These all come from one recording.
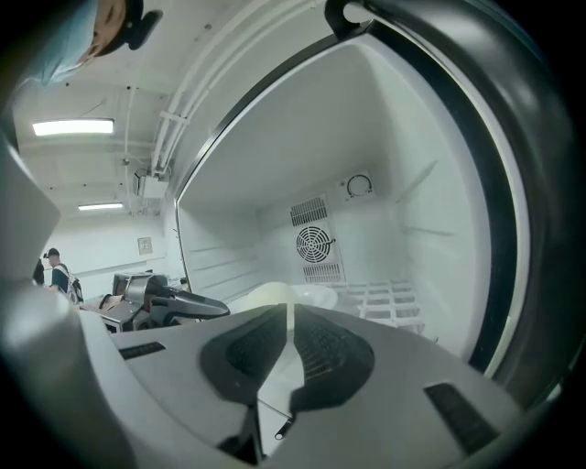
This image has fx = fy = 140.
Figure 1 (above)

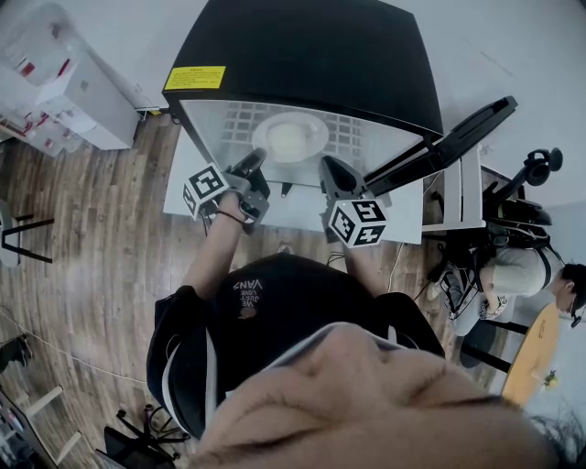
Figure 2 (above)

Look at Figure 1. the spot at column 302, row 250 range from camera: 12.3 inches
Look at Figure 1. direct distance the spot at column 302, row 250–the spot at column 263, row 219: 5.8 inches
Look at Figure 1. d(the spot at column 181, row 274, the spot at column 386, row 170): 143.9 inches
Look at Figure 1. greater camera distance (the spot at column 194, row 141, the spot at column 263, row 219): the spot at column 194, row 141
